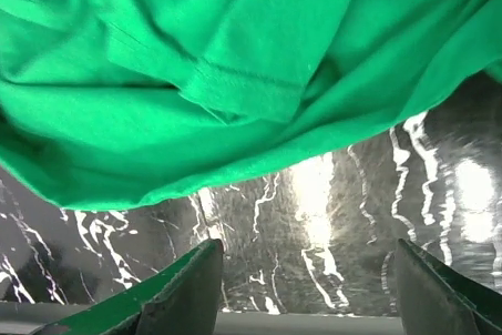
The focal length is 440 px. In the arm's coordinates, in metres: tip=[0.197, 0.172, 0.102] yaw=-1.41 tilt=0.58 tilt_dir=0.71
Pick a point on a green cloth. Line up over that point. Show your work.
Green cloth: at (159, 61)
Spot straight below the gripper: (365, 169)
Offset right in the picture ≈ -0.100 m
Offset up in the picture ≈ 0.056 m
Picture right, in the arm's axes = (cos(yaw), sin(yaw)) = (cos(-1.41), sin(-1.41)) = (0.160, -0.987)
Picture up, in the arm's axes = (-sin(yaw), cos(yaw)) = (0.987, 0.160)
Move = offset right × picture right + offset up × picture up = -0.100 × (0.160, -0.987) + 0.056 × (0.987, 0.160) = (0.039, 0.108) m
Target = tip + move = (0.197, 0.172) + (0.039, 0.108) = (0.236, 0.280) m
Length of the move = √(0.039² + 0.108²) = 0.115 m
Lined up to begin with (within 0.02 m)? 0.115 ≥ 0.02, so no
